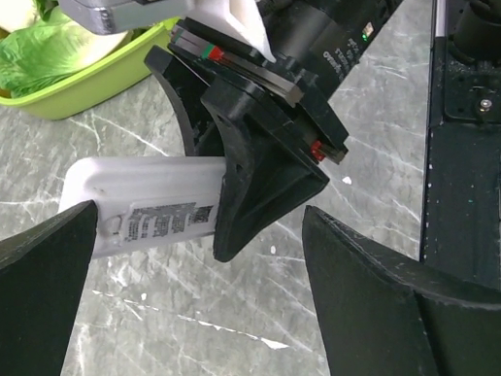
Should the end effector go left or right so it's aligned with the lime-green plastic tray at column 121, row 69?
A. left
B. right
A.
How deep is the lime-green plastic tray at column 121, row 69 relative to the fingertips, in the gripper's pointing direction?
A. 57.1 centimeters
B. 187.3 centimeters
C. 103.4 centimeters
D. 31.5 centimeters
D.
